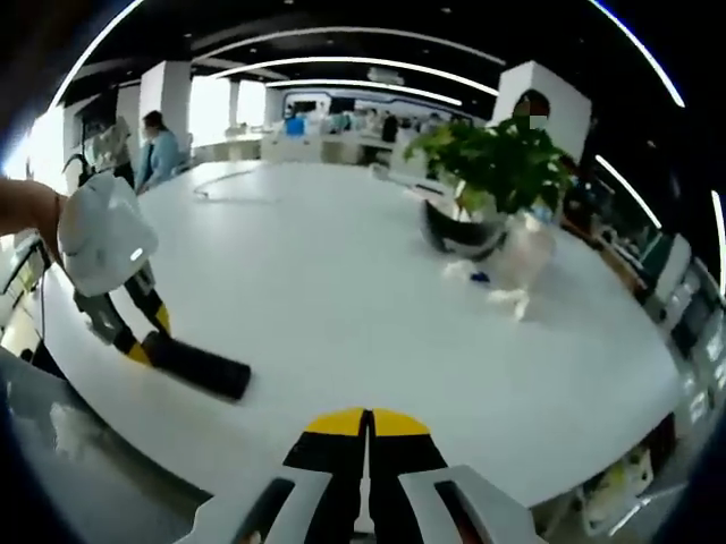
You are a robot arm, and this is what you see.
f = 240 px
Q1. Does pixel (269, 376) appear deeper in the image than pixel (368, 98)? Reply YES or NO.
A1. NO

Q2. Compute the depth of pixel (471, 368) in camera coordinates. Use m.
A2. 0.245

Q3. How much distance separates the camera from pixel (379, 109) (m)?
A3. 3.814

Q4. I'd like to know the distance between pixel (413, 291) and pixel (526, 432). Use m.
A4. 0.241

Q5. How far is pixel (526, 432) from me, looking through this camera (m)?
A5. 0.182

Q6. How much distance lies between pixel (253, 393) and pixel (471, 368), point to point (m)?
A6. 0.230

